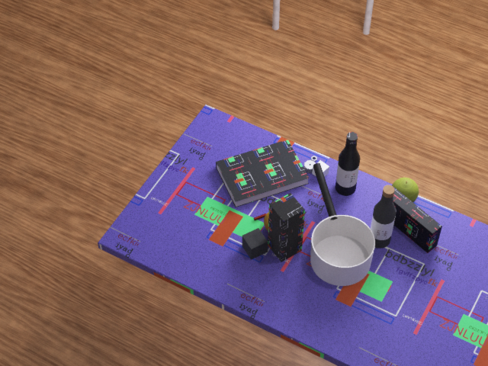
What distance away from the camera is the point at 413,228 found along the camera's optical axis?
2844 millimetres

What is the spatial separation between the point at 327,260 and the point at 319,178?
0.226 metres

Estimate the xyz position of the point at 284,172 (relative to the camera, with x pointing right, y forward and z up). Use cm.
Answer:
(11.5, 299.5, 3.0)

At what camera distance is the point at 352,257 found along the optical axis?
284.8cm

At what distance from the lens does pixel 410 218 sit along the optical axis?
9.279 feet

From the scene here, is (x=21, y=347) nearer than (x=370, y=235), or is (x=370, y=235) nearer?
(x=370, y=235)

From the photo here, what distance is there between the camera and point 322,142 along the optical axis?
3.995m

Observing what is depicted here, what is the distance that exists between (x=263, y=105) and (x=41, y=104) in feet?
2.883

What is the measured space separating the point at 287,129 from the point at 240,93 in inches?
10.26

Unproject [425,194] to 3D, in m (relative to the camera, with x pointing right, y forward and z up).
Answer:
(0.674, 3.847, -0.041)

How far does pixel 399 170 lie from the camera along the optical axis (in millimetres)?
3914

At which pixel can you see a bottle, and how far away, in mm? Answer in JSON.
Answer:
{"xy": [383, 218], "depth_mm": 2760}

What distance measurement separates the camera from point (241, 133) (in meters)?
3.120

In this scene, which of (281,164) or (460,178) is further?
(460,178)

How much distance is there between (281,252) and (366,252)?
0.793 ft

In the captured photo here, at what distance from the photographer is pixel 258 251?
2835 millimetres

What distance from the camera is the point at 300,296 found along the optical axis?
2.777 meters

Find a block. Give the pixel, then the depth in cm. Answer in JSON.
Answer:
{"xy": [255, 243], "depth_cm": 281.7}

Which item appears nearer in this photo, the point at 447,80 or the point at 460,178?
the point at 460,178
